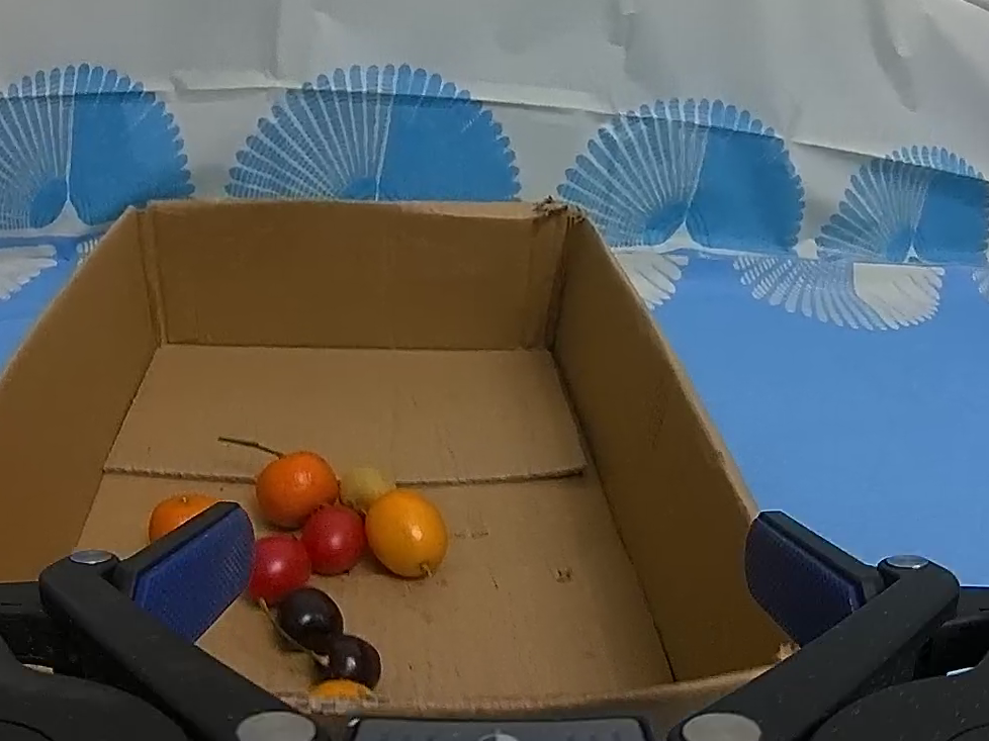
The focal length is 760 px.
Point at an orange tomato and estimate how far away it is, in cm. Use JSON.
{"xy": [409, 535], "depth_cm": 32.5}
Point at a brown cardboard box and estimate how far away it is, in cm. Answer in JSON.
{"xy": [482, 353], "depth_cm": 50.7}
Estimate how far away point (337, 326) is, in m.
0.491
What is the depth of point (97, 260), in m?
0.370
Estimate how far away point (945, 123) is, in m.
0.731
